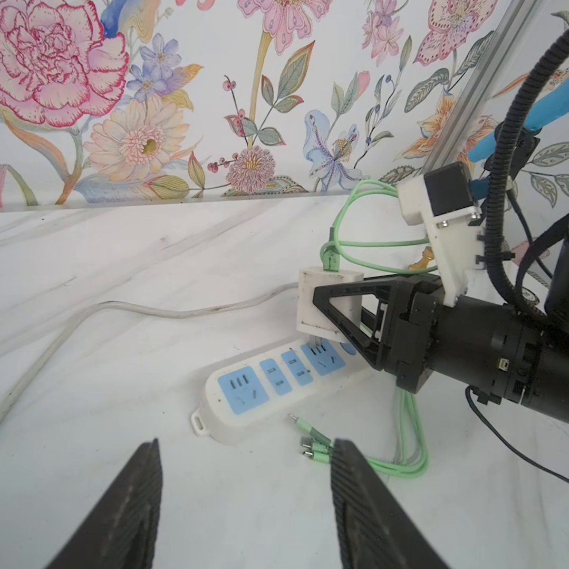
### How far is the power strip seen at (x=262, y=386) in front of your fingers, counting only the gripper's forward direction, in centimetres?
16.1 centimetres.

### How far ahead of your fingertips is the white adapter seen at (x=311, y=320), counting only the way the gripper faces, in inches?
7.7 inches.

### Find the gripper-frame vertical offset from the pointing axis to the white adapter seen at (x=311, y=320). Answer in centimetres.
Down by 9.7 centimetres.

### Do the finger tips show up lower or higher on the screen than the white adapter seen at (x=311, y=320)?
Lower.

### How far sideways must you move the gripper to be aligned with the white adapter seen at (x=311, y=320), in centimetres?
Right by 5.6 centimetres.

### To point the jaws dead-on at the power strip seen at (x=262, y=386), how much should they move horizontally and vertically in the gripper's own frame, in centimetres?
Right by 1.1 centimetres and down by 13.6 centimetres.

